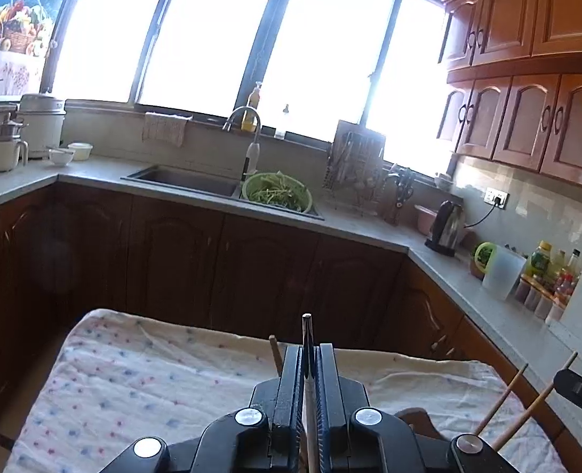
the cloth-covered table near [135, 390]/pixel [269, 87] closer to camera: The cloth-covered table near [135, 390].
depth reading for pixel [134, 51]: 155 cm.
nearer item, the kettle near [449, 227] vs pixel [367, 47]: The kettle near [449, 227].
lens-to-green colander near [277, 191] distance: 141 cm.
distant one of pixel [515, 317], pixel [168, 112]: Pixel [168, 112].
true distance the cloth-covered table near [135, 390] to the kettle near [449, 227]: 130 cm.
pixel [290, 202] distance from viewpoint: 138 cm.
